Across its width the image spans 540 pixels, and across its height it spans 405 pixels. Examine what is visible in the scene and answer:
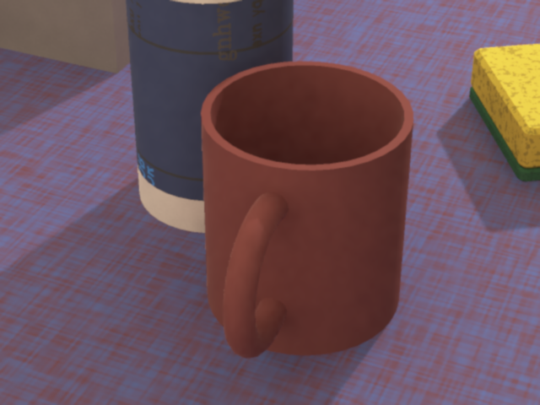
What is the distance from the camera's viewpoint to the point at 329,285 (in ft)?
1.307

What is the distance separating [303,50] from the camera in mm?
595

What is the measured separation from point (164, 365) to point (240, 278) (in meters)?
0.067

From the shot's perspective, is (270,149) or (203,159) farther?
(270,149)

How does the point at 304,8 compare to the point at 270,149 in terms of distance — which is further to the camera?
the point at 304,8

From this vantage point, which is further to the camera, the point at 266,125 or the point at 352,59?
the point at 352,59

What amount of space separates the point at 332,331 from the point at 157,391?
62 millimetres

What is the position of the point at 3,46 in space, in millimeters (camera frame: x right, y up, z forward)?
(-129, 76, 595)

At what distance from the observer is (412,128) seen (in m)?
0.394

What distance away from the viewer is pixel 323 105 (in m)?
0.434

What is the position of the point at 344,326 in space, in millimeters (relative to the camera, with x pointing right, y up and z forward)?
(25, -42, 411)

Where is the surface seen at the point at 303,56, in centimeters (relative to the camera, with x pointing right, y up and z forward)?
(1.6, 7.0, 58.9)

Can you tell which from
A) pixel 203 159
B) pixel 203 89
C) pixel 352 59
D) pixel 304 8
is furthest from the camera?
pixel 304 8

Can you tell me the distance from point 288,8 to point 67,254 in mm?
124

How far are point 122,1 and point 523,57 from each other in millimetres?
183

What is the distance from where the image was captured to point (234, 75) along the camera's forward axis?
420mm

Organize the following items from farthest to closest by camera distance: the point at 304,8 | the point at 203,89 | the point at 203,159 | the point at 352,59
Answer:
the point at 304,8, the point at 352,59, the point at 203,89, the point at 203,159

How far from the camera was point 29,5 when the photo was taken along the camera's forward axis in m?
0.575

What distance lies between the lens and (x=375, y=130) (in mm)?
427

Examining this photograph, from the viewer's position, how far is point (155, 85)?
0.442 m

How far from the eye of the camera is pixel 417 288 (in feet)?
1.458

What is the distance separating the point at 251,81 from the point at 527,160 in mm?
134

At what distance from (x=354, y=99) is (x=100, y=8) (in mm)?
177
